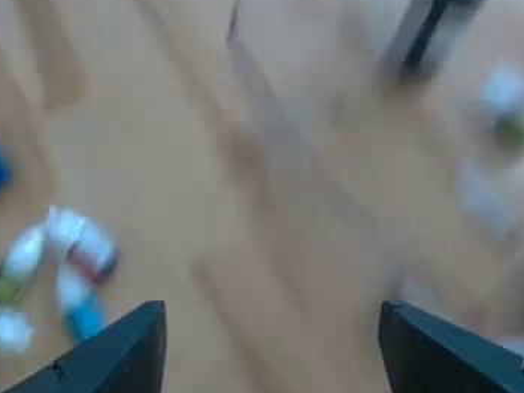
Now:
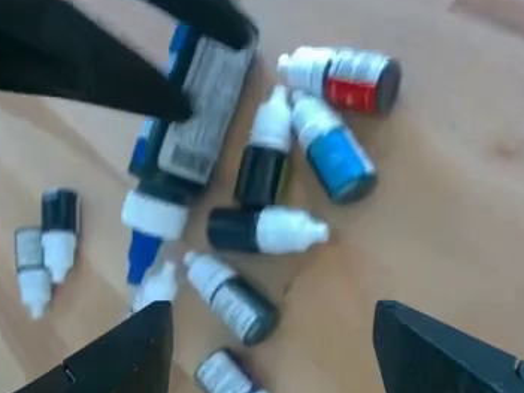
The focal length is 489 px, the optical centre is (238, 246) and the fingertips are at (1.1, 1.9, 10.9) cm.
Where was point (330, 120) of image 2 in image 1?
[70, 273]
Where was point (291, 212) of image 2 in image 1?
[20, 315]
